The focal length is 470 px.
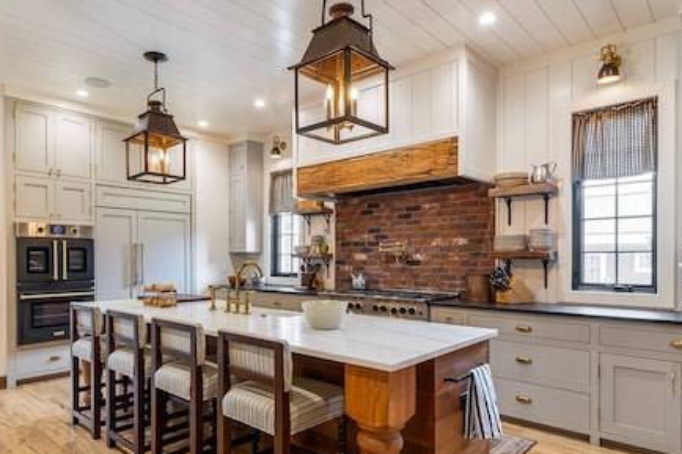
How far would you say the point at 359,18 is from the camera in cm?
327

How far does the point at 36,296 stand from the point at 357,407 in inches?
155

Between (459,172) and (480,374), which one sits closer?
(480,374)

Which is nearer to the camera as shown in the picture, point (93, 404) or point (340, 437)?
point (340, 437)

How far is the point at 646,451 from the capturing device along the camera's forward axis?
9.95ft

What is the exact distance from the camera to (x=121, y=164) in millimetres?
5127

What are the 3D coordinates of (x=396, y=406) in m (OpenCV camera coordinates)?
(0.20, 0.67, 1.73)

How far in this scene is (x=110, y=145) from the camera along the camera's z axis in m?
5.07

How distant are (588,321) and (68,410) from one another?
155 inches

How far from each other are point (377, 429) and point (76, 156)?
4482 mm

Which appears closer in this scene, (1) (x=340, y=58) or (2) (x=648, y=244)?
(1) (x=340, y=58)

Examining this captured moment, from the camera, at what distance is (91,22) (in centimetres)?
316

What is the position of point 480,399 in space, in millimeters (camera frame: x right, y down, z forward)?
(614, 783, 2125)

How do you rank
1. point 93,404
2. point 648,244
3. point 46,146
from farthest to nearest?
point 46,146 → point 648,244 → point 93,404

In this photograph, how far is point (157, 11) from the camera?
306 cm

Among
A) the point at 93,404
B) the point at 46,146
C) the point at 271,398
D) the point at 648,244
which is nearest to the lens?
the point at 271,398

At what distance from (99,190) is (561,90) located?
4538 millimetres

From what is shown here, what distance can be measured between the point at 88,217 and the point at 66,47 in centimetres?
189

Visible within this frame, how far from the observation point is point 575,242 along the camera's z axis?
12.9 feet

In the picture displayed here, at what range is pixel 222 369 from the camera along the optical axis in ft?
6.82

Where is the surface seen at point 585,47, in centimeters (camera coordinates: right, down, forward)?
(185, -136, 394)

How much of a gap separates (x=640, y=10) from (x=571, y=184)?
1.23m

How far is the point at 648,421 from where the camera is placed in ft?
9.89
